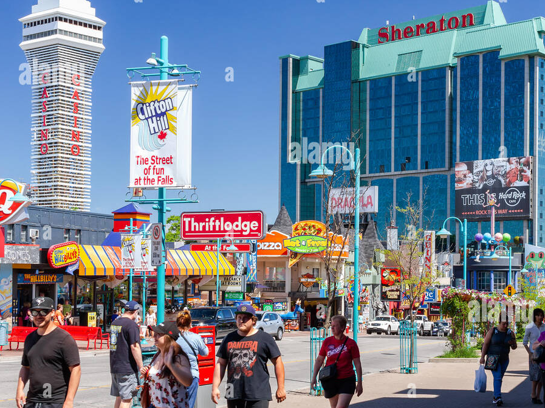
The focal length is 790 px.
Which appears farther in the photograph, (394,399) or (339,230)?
(339,230)

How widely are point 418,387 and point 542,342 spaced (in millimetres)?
6872

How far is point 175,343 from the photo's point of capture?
8.13m

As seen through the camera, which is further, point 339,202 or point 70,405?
point 339,202

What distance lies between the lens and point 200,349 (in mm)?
10343

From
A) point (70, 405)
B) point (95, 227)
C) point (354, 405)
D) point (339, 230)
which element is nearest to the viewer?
point (70, 405)

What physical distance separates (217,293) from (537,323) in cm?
2913

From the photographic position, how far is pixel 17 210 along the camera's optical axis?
30656mm

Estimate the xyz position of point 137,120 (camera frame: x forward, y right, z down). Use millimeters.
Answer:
(16696, -2811, -1742)

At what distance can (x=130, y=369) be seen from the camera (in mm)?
11298

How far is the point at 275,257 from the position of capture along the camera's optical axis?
60923 mm

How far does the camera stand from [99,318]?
130 ft

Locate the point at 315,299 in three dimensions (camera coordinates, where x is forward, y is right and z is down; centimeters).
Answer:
(5600, 301, 673)

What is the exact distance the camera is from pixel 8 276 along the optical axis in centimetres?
3442

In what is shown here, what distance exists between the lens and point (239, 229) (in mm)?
35640

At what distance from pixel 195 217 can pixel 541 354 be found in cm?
2605

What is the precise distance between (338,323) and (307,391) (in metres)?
7.48

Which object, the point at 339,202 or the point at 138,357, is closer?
the point at 138,357

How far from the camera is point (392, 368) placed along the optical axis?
23.6 m

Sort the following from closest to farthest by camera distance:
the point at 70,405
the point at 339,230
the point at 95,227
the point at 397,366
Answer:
the point at 70,405, the point at 397,366, the point at 339,230, the point at 95,227

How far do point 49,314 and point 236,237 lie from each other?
27.1 m

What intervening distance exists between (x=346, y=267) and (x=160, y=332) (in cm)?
5419

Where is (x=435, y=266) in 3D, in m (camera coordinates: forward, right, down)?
(69.79, 14.47, 5.57)
